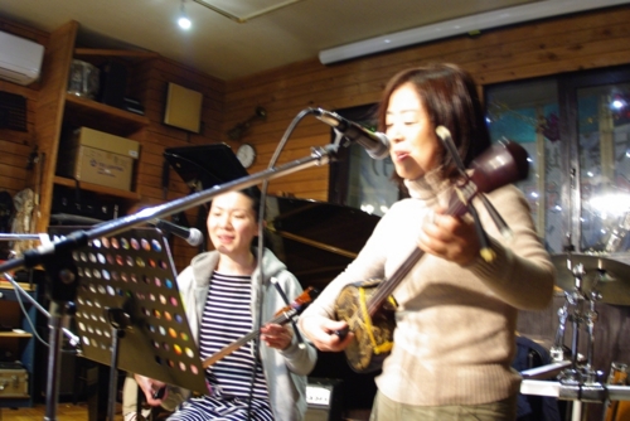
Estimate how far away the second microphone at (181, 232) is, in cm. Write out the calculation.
Edge pixels: (155, 219), (201, 244)
Real span parallel to the image plane ≈ 15.5 cm
Span in the image = sqrt((201 - 155)^2 + (244 - 219)^2) = 52 px
Focal length ≈ 590 px
Depth = focal length * real span / span in the image = 590 * 15.5 / 52 = 175.9 cm
